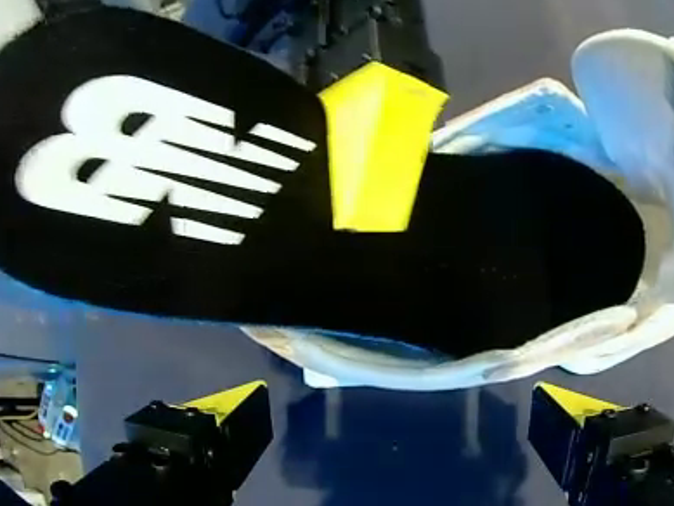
Q1. From where the camera sits, does point 241,7 lie nearer than the insole at 276,201?
A1. no

Q2. Is point 288,324 less than 18 centimetres away from where the picture was taken?
A2. yes

Q3. Which has the larger depth value, point 421,68 or point 439,207?
A3. point 439,207

Q4. Give me the range from the camera to point 560,148. Answer in cm. Roughly is fine. Leave out the unit.
A4. 11

